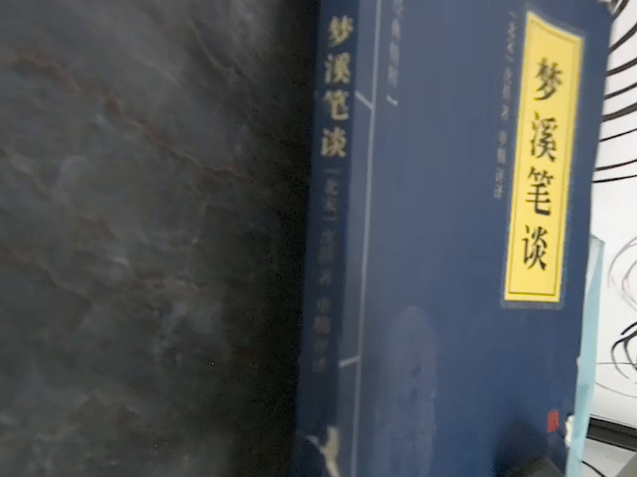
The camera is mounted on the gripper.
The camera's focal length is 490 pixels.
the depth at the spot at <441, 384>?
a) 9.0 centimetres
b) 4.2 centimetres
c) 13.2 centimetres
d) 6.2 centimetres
c)

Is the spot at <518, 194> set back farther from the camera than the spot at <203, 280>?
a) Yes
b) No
a)

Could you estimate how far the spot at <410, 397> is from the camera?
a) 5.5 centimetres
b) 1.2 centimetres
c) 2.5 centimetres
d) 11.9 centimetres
d)

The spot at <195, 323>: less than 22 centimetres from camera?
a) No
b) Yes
b)

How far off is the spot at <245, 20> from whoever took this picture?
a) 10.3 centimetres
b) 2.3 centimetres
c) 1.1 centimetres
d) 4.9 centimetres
a)

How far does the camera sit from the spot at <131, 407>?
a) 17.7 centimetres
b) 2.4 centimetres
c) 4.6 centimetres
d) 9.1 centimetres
d)

